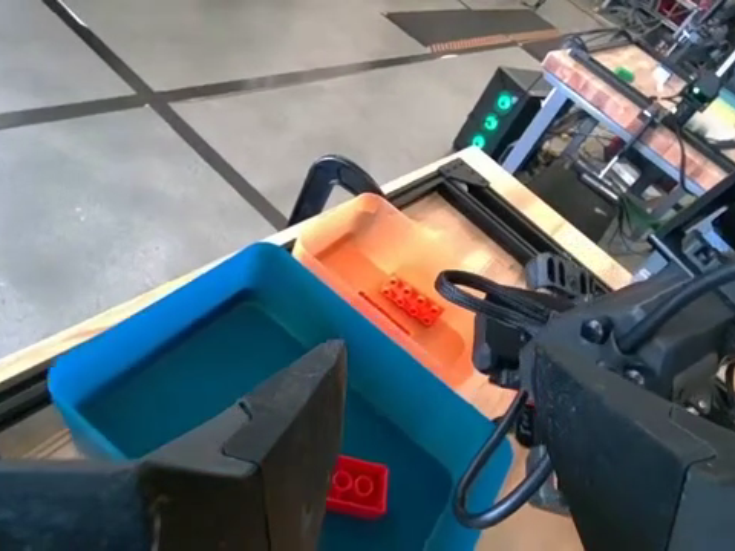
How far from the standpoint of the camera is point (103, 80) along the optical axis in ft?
6.846

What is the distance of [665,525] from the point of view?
0.192 ft

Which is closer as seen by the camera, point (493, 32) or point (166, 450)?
point (166, 450)

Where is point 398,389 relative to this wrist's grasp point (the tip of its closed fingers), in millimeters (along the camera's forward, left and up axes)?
(282, -7, -70)

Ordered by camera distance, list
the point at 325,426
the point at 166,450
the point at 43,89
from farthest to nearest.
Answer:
the point at 43,89 > the point at 325,426 > the point at 166,450

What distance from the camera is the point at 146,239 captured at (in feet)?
5.346

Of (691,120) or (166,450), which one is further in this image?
(691,120)

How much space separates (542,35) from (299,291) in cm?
532.3

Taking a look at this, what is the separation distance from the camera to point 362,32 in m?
3.407

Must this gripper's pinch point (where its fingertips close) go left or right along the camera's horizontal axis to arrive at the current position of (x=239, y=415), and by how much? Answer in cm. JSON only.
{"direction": "left", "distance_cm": 3.6}

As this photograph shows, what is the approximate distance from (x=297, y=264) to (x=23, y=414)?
19.9cm

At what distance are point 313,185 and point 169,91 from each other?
1917mm

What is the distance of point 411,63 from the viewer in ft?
11.212

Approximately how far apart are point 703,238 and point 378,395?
0.265 metres

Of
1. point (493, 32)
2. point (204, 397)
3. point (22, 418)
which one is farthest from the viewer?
point (493, 32)

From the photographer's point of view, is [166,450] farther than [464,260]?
No

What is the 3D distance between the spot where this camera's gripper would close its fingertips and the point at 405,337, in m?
0.292

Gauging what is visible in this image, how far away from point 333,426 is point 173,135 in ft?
7.039

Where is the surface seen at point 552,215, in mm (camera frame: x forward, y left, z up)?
(761, -291, 95)

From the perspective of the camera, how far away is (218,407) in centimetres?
36.8

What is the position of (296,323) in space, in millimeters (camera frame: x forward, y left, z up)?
(424, 59, -41)

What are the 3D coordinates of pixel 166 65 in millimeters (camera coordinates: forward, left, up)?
(2334, 915, 962)

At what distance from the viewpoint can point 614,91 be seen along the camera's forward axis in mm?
1548

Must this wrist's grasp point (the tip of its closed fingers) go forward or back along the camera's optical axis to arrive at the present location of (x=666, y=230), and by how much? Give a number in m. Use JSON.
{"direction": "forward", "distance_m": 0.116}

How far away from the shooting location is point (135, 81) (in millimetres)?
2159

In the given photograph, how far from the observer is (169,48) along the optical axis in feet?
7.978

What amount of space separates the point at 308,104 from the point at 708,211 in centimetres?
254.0
